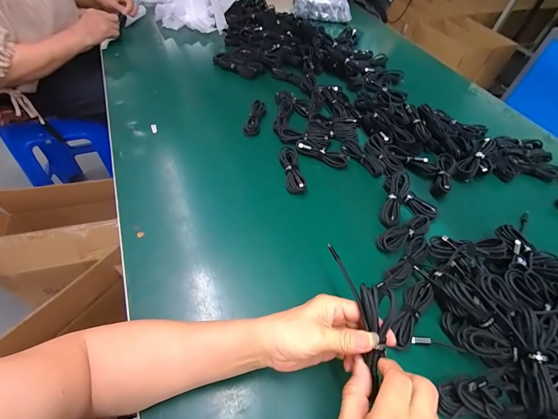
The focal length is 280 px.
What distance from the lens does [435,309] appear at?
40.0 centimetres

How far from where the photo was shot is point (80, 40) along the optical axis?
75.4cm

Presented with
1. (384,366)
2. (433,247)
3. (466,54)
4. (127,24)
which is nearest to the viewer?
(384,366)

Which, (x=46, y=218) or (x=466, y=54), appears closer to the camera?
(x=46, y=218)

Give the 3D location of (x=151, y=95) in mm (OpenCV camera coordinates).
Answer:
(-310, -277, 682)

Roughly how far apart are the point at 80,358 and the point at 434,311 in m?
0.43

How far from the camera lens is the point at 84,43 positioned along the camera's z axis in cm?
76.9

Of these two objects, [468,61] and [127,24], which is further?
[468,61]

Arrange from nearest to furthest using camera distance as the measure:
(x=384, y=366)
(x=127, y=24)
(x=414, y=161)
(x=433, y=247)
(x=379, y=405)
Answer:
(x=379, y=405), (x=384, y=366), (x=433, y=247), (x=414, y=161), (x=127, y=24)

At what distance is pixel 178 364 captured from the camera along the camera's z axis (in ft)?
0.90

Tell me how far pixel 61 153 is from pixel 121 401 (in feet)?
4.47

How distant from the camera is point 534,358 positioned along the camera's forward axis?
12.22 inches

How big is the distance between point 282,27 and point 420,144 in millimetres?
566

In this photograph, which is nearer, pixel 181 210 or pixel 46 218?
pixel 181 210

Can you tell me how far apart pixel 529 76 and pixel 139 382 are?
8.174 feet

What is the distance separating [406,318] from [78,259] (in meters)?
0.94

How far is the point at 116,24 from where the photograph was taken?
77.9cm

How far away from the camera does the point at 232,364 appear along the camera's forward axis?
0.925ft

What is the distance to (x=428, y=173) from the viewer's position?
565 mm

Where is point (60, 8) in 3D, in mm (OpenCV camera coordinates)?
(-603, -554, 779)

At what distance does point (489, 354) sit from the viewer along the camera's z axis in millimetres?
338

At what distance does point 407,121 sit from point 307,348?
56.9cm

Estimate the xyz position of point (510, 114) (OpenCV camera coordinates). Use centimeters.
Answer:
(62.0, -25.5, 74.1)
